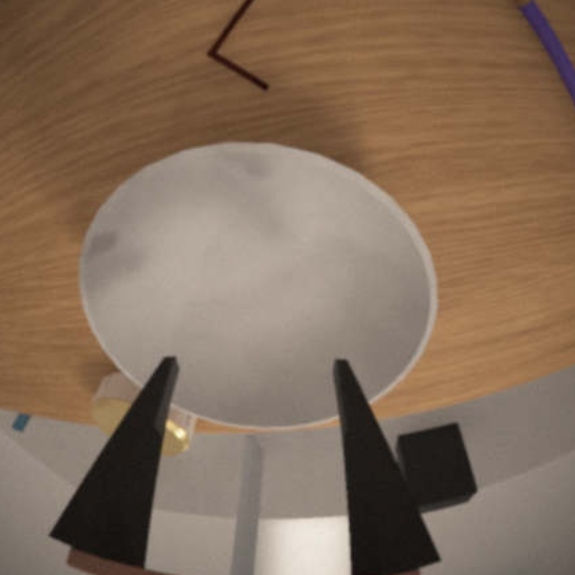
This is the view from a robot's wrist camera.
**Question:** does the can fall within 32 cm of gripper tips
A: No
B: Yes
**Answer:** B: Yes

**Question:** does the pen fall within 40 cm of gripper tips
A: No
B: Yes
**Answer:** B: Yes

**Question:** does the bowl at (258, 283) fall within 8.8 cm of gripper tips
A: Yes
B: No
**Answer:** A: Yes

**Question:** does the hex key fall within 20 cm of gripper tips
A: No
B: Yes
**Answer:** B: Yes

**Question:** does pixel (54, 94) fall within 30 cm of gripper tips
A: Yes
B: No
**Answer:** A: Yes

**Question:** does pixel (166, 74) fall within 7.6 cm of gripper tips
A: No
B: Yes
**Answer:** A: No

